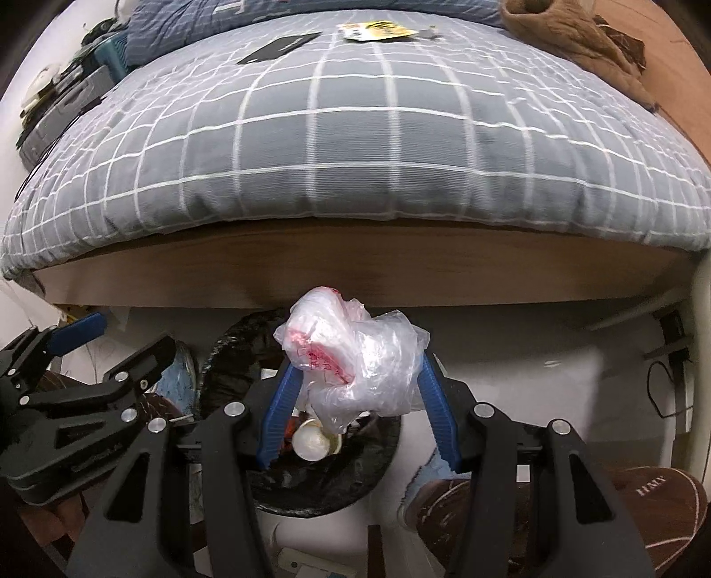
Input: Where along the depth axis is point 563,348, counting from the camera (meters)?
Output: I'd estimate 0.57 m.
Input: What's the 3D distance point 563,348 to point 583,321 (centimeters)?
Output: It comes to 12 cm.
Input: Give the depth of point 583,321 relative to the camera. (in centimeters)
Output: 59 cm.
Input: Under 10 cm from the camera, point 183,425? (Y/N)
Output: Y
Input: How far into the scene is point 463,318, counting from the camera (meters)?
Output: About 0.62 m.
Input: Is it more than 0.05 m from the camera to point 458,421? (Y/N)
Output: Y
